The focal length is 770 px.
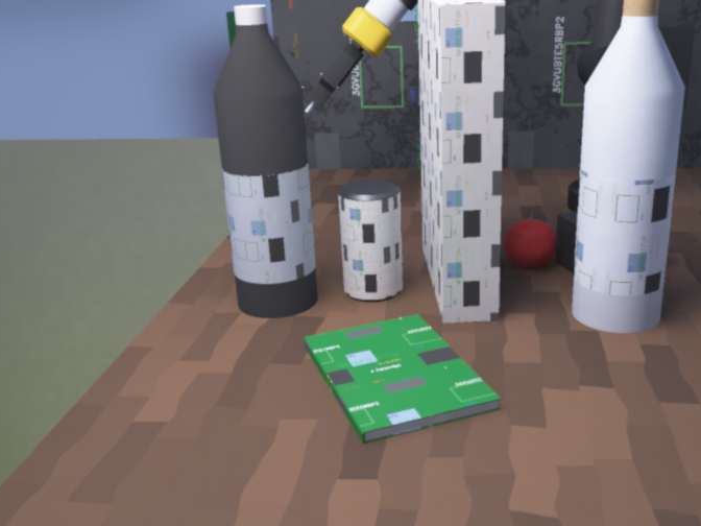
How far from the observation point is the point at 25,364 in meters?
2.560

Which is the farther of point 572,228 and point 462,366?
point 572,228

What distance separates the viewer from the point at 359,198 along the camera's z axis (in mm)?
800

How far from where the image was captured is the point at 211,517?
1.752ft

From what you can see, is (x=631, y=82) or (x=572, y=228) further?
(x=572, y=228)

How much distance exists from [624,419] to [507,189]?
0.652m

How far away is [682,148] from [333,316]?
78.6 centimetres

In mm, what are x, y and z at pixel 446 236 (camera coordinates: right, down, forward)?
(94, -26, 751)

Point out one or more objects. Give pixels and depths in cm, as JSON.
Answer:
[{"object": "box", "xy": [462, 152], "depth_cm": 72.0}, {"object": "bottle", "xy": [627, 177], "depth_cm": 69.0}, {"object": "book", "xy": [397, 378], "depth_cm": 67.0}]

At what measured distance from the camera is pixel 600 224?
2.358 ft

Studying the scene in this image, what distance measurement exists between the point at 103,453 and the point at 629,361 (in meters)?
0.458

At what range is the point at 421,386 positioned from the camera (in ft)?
2.148

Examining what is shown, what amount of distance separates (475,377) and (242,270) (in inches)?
11.10

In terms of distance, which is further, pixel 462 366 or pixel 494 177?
pixel 494 177

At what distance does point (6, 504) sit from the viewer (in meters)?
0.562

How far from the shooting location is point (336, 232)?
106.6 cm

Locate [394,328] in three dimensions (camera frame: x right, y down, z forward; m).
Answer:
(0.044, 0.064, 0.760)

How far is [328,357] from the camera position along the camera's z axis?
28.05 inches
